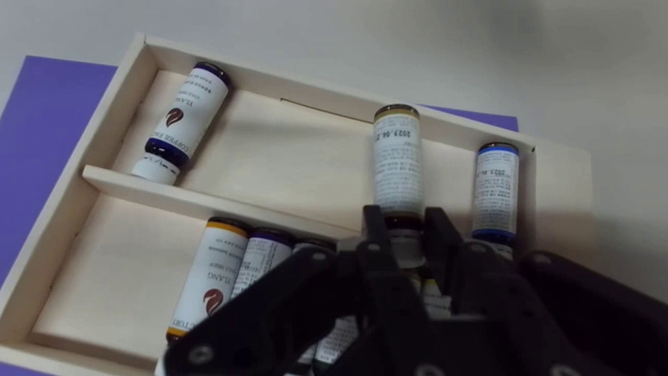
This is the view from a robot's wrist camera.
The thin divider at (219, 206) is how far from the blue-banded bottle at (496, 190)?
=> around 0.157 metres
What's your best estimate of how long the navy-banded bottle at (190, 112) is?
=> around 0.077 metres
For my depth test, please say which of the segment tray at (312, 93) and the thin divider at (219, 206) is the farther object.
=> the segment tray
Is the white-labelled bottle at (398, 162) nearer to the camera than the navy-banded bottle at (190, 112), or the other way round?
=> the white-labelled bottle
